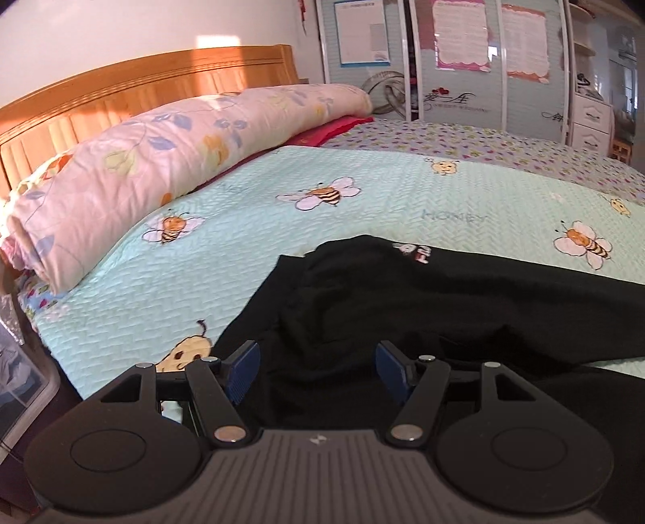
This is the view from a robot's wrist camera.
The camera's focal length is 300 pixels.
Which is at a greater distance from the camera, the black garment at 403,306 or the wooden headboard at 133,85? the wooden headboard
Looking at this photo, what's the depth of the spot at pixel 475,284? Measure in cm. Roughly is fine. 34 centimetres
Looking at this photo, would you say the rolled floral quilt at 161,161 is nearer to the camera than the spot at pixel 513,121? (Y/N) Y
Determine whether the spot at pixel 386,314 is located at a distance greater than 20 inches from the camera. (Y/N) N
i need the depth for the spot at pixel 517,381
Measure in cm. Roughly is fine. 7 centimetres
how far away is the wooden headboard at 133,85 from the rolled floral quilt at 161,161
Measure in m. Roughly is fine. 0.57 metres
